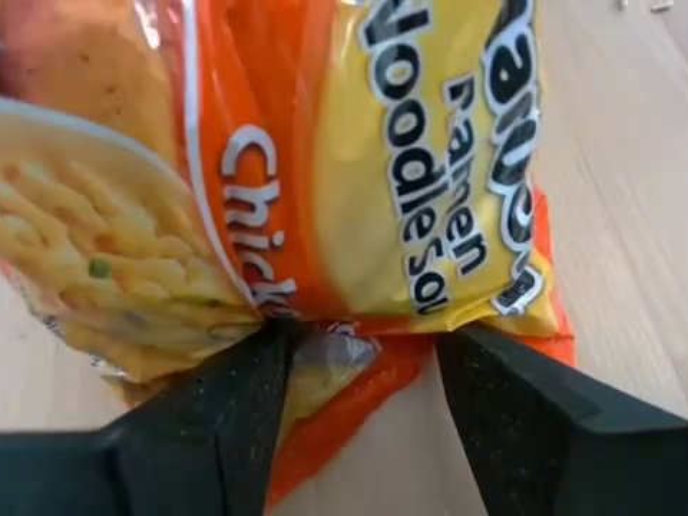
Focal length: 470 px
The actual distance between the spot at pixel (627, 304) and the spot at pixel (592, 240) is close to 1.9 centimetres.
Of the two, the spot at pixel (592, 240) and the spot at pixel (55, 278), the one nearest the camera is the spot at pixel (55, 278).
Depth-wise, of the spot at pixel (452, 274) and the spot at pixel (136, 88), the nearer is the spot at pixel (136, 88).
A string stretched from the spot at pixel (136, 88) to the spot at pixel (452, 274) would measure 5.8 centimetres.
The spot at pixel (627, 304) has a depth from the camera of 12.4 centimetres.
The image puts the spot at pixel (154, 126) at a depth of 6.1 centimetres.
